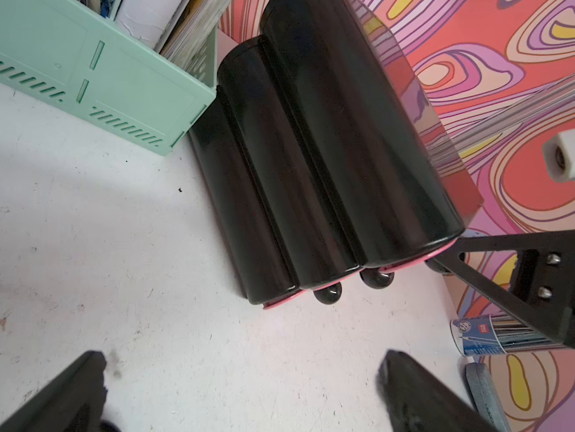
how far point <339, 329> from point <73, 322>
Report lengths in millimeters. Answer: 292
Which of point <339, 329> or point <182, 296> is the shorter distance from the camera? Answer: point <182, 296>
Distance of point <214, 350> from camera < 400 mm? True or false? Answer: true
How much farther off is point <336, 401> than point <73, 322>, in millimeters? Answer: 157
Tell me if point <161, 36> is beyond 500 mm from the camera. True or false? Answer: false
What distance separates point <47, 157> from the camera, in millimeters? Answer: 189
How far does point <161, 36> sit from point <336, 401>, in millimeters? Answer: 383
